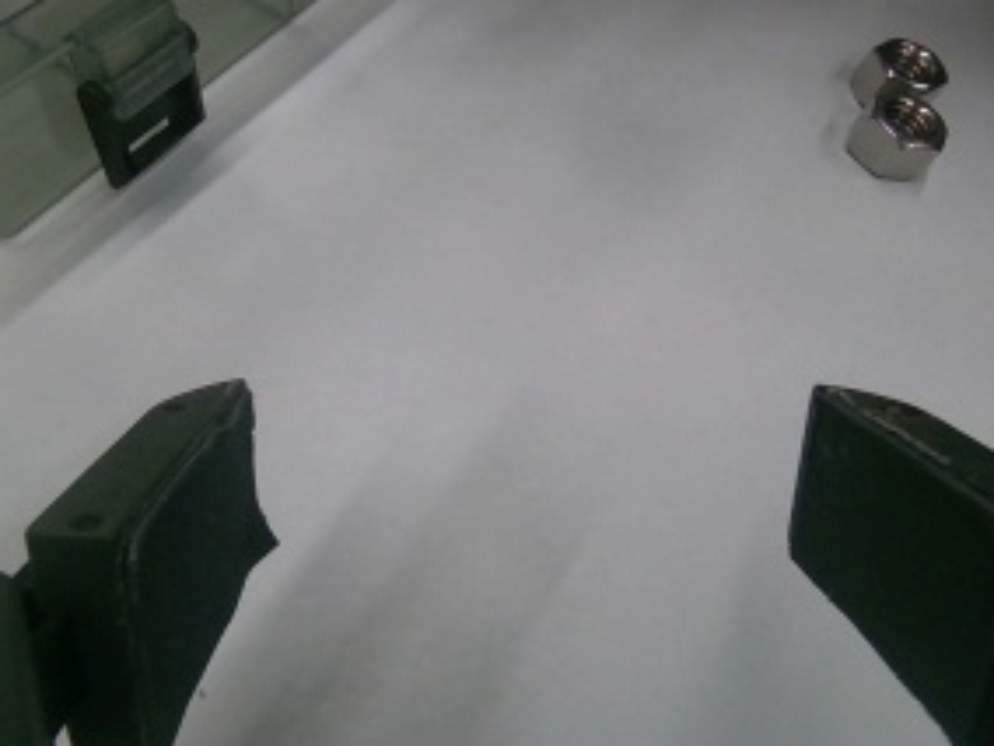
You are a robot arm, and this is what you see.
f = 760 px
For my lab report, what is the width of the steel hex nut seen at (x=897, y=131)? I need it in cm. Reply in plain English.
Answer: The span of the steel hex nut seen at (x=897, y=131) from edge to edge is 2.2 cm.
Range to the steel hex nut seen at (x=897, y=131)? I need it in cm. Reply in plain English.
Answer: The range from the camera to the steel hex nut seen at (x=897, y=131) is 20.1 cm.
